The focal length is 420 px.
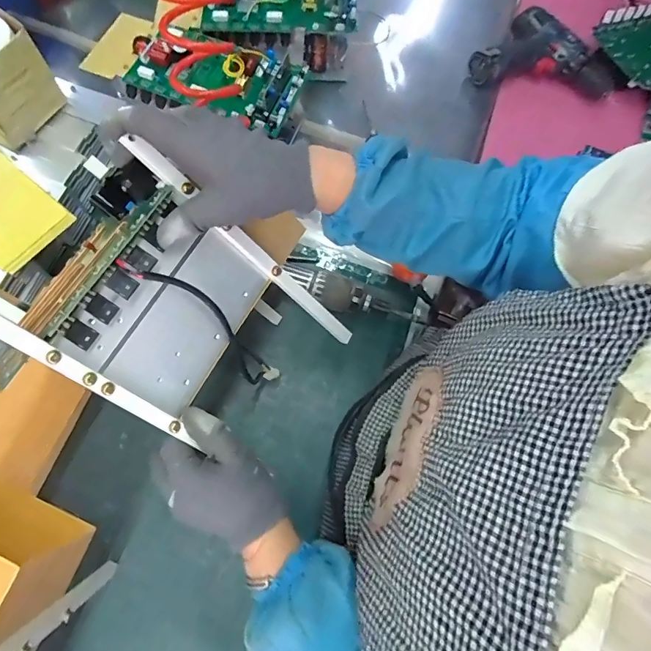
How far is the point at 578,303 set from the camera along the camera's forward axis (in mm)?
258

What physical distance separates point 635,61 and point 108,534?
3.395ft

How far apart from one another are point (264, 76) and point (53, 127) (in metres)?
0.294

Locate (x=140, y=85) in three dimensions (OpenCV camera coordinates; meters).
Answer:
(-0.250, -0.325, 0.507)

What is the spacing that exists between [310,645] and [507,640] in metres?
0.159

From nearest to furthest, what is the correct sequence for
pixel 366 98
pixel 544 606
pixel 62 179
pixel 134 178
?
pixel 544 606
pixel 134 178
pixel 62 179
pixel 366 98

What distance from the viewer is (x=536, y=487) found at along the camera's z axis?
0.735 feet

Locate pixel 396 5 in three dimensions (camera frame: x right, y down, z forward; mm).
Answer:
(176, -808, 999)

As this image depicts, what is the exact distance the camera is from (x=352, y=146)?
25.31 inches

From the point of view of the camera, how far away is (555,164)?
0.338 meters

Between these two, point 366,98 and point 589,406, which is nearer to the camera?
point 589,406

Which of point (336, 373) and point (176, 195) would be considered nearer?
point (176, 195)

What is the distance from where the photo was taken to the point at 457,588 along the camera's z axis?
0.232m

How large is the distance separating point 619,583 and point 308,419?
369mm

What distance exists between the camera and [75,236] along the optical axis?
0.536 metres

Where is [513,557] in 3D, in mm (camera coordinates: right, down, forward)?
(81, 100, 218)

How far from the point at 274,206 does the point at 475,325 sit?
0.556 feet

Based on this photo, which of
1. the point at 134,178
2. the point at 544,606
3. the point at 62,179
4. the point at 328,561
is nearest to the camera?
the point at 544,606

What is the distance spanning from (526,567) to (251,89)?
1.802 ft

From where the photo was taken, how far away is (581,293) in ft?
0.849

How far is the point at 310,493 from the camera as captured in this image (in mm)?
512

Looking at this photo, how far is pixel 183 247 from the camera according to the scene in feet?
1.035

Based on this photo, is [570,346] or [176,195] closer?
[570,346]
